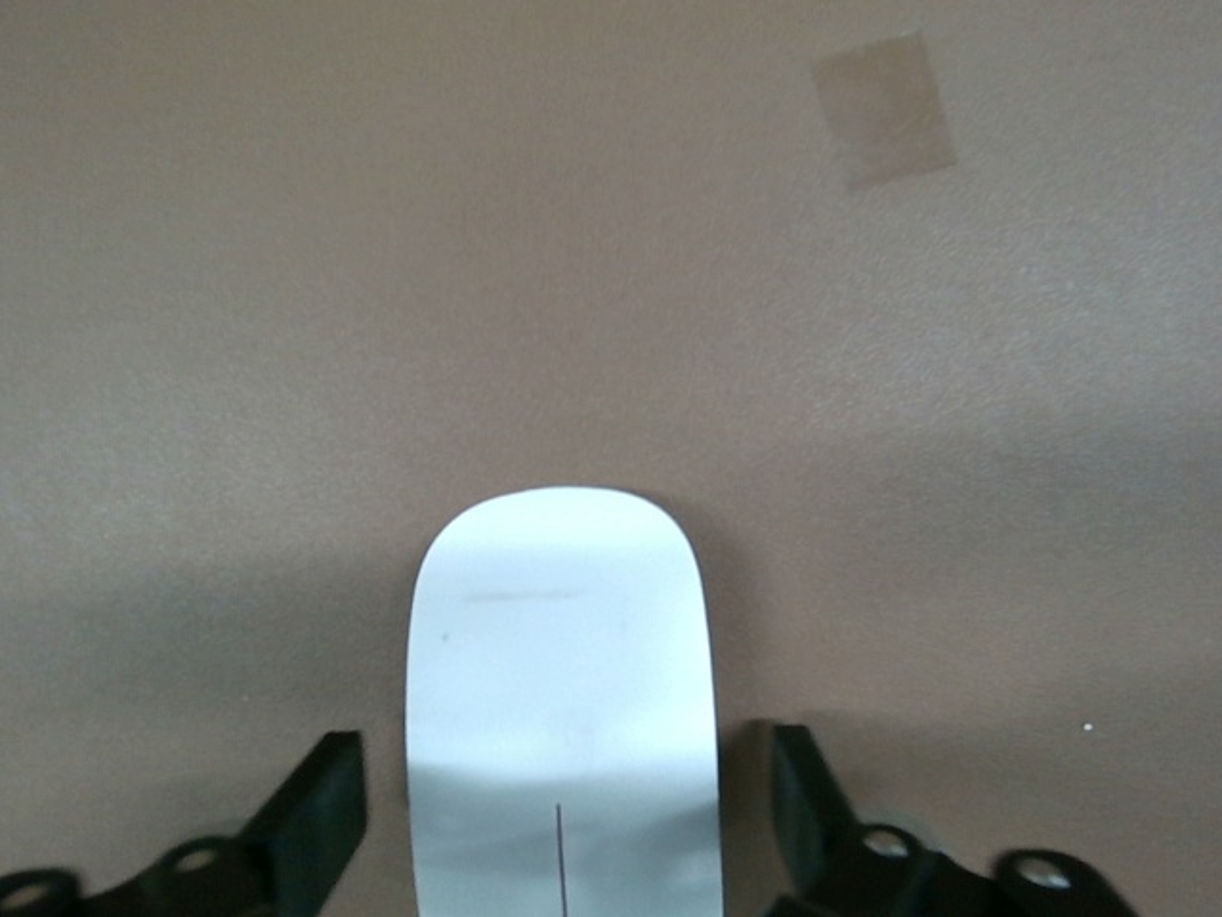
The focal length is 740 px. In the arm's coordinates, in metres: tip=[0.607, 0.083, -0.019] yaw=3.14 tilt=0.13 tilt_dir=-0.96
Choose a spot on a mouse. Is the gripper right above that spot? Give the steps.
Mouse: at (566, 709)
Where the gripper would land: (570, 746)
Gap right in the image ≈ 0.002 m
Gap up in the image ≈ 0.015 m
Image right, in the arm's axes = (cos(yaw), sin(yaw)) = (cos(3.14), sin(3.14)) = (-1.000, 0.002)
Image up, in the arm's axes = (-sin(yaw), cos(yaw)) = (-0.002, -1.000)
Move = gap right × image right + gap up × image up = 0.002 × (-1.000, 0.002) + 0.015 × (-0.002, -1.000) = (-0.002, -0.015) m
Target = tip + move = (0.607, 0.083) + (-0.002, -0.015) = (0.605, 0.068) m
Length of the move = √((-0.002)² + (-0.015)²) = 0.015 m
Lined up (within 0.02 m)? 0.015 < 0.02, so yes
